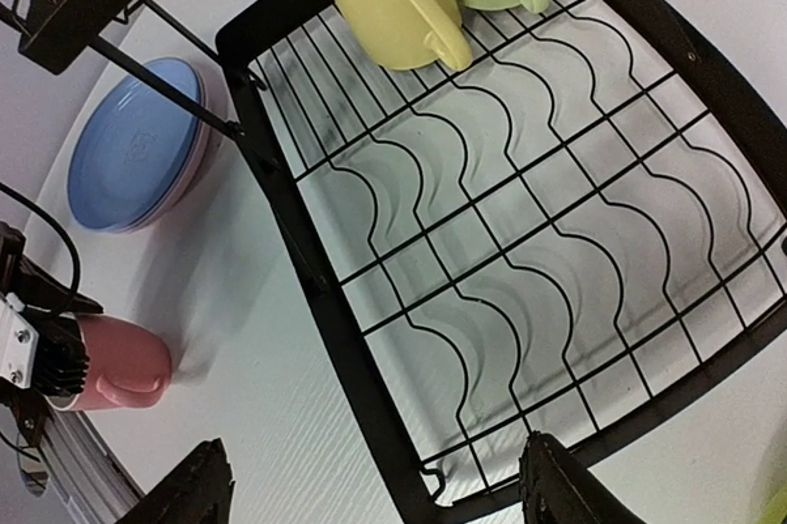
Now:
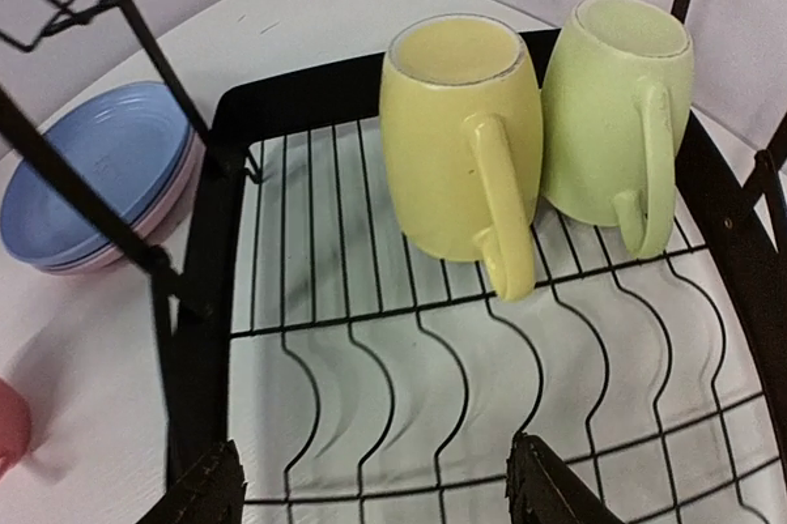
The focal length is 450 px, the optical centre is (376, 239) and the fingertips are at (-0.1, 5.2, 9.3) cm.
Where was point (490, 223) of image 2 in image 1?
[429, 28]
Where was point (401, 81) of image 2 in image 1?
out of view
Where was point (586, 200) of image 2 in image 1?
out of view
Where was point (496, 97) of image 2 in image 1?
out of view
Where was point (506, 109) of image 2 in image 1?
out of view
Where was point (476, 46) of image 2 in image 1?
out of view
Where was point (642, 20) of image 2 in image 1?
out of view
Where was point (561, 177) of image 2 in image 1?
out of view
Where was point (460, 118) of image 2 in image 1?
out of view
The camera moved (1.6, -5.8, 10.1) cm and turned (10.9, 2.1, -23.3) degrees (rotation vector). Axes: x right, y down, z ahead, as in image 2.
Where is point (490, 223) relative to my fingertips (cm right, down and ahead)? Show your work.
In image 1: (429, 28)
Lens distortion: too large to triangulate
Estimated depth ≈ 19.9 cm
Right of the camera ≈ 5.2 cm
Down from the camera ≈ -0.7 cm
From the fingertips = (right, down, depth) − fingertips = (5.2, -0.7, 19.9) − (-0.1, 5.2, 9.3) = (5.3, -5.9, 10.6) cm
Would closing now pinch that exact spot? no
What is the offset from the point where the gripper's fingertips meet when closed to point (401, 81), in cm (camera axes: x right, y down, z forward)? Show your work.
In image 1: out of view, so can't triangulate
Estimated depth ≈ 16.5 cm
Right of the camera ≈ 1.0 cm
Down from the camera ≈ -6.0 cm
From the fingertips = (right, down, depth) − fingertips = (1.0, -6.0, 16.5) − (-0.1, 5.2, 9.3) = (1.1, -11.2, 7.2) cm
Would closing now pinch that exact spot? no
